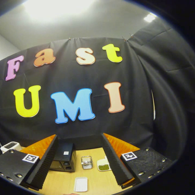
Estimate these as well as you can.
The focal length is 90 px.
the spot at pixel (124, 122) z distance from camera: 77.5 centimeters
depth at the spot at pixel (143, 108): 77.7 centimeters
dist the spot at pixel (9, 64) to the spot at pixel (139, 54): 153.6 centimeters
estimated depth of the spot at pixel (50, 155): 7.5 centimeters
